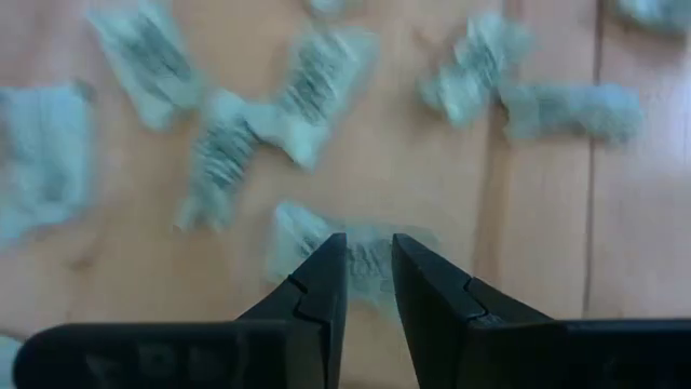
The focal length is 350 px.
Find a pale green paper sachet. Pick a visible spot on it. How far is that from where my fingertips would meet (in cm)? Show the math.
Where the fingertips would meet: at (377, 252), depth ≈ 10.9 cm
Pale green paper sachet: at (547, 108), depth ≈ 13.4 cm
Ahead = object depth − fingertip depth = 13.4 − 10.9 = 2.5 cm
Right of the fingertips ≈ 6.8 cm
Down from the fingertips ≈ -5.0 cm
Distance = √(ahead² + right² + down²) = √(2.5² + 6.8² + (-5.0)²) = 8.8 cm
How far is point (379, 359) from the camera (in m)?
0.12
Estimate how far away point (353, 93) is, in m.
0.14
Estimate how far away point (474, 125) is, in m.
0.14
